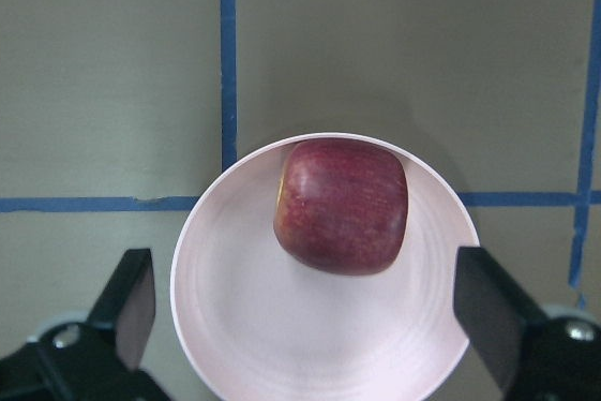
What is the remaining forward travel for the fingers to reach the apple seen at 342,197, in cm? 9.8
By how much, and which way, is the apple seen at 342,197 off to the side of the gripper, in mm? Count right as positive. 25
